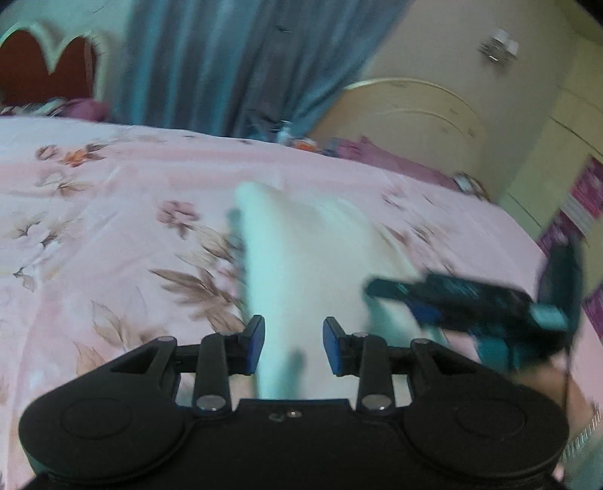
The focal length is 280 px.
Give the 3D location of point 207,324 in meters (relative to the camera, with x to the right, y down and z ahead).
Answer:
(-0.069, 0.055, 0.209)

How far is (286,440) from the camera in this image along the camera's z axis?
49 millimetres

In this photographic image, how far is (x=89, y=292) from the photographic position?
18.5 cm

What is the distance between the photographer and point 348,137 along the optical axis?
5.196 feet

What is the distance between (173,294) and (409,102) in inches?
70.39

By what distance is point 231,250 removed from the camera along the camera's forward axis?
0.283 meters

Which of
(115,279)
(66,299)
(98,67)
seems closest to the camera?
(66,299)

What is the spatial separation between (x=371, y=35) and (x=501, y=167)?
5.588 feet

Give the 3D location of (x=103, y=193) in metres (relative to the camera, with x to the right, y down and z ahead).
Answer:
(-0.227, -0.073, 0.271)

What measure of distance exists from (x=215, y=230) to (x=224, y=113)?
1.271 metres

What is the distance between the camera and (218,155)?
410 millimetres

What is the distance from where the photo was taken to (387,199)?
50.8 centimetres

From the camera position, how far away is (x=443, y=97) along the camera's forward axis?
1.449m

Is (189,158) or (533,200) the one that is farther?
(533,200)

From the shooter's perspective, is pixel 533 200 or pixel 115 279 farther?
pixel 533 200

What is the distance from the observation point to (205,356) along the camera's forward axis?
0.083 m

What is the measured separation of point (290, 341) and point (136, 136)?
41.4 cm

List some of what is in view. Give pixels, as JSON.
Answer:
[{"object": "cream cabinet", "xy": [545, 164]}, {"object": "wardrobe", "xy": [558, 143]}]
